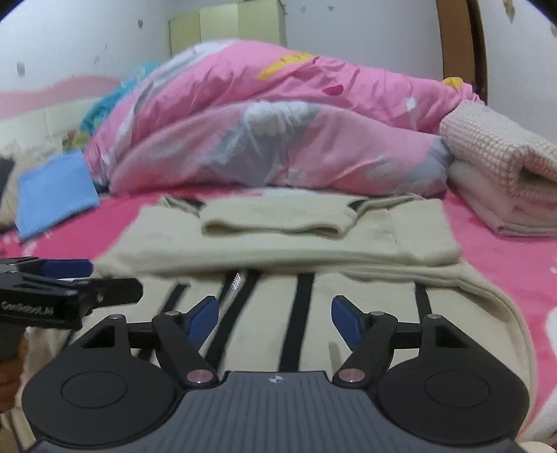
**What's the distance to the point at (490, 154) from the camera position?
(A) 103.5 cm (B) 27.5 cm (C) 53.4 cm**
B

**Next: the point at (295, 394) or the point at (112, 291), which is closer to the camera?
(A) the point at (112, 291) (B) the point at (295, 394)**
B

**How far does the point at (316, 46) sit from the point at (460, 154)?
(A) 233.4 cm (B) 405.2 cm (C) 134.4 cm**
A

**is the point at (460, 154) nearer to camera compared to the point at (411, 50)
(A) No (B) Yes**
B

